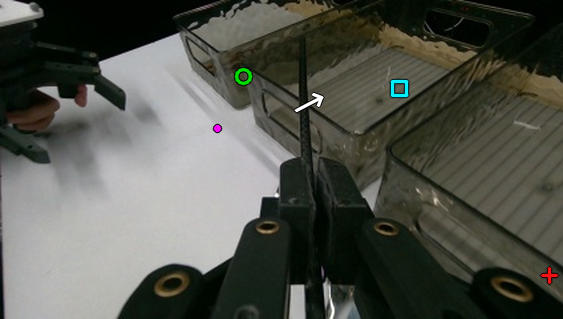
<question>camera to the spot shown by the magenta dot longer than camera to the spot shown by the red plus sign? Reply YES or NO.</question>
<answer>YES</answer>
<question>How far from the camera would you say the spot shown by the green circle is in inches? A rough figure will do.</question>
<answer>13in</answer>
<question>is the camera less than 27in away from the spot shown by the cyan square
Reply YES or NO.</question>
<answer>YES</answer>
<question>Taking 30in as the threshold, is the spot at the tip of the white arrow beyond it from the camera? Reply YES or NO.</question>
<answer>NO</answer>
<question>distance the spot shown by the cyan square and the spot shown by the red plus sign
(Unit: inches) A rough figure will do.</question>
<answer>10in</answer>
